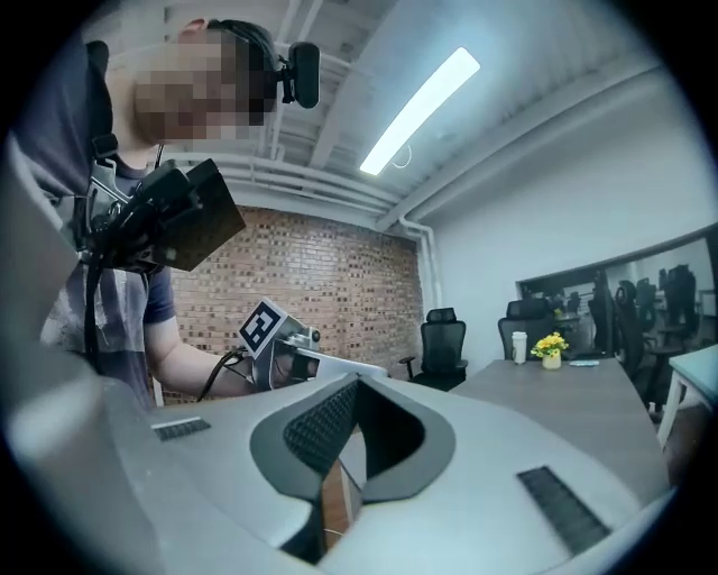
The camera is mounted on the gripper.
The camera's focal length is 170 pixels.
Question: Tell me which of the spot at x=237, y=243 and the spot at x=445, y=263 is more distant from the lens.
Answer: The spot at x=445, y=263.

Question: checking depth order, the spot at x=365, y=222 or the spot at x=278, y=294 nearer the camera?
Answer: The spot at x=278, y=294.

Question: Which is more close to camera, the spot at x=375, y=337 or the spot at x=420, y=318?
Answer: The spot at x=375, y=337.

Question: The spot at x=440, y=208 is how far from the camera (centimetres)? No need to be exact. Write numbers in words.
Answer: Two hundred twenty-eight centimetres.

Question: Distance of the spot at x=365, y=222 relative to the spot at x=375, y=337 (centimetres)? No need to be exact. Write numbers in words.
Answer: One hundred fifty-four centimetres.

Question: Find the real distance, not the image one, between the spot at x=440, y=208 and the spot at x=278, y=294. Measure in centimetres. No need to be exact. Write numbers in words.
Answer: Two hundred fifty centimetres.

